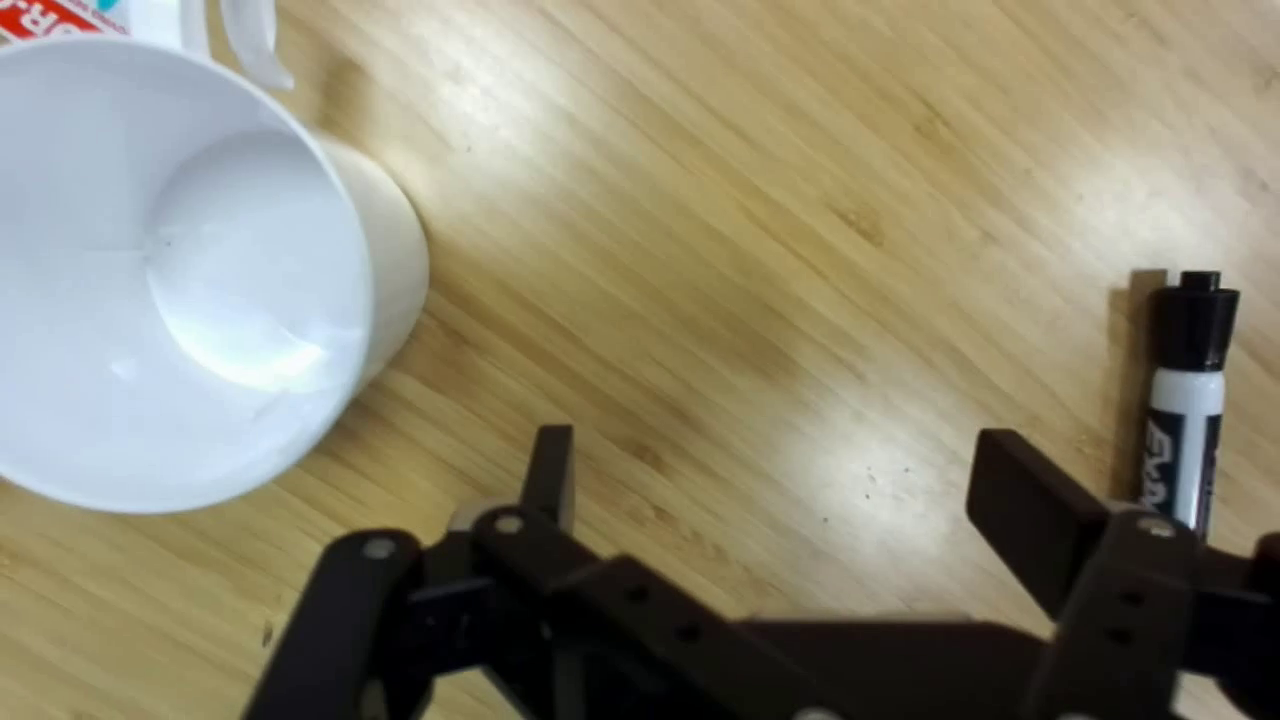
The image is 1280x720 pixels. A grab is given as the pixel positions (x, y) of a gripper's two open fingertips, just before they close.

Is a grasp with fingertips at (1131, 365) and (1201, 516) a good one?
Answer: No

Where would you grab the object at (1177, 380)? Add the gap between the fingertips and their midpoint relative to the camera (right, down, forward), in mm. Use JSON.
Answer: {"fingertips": [[1111, 396], [1231, 390]], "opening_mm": 40, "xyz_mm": [162, 9, 223]}

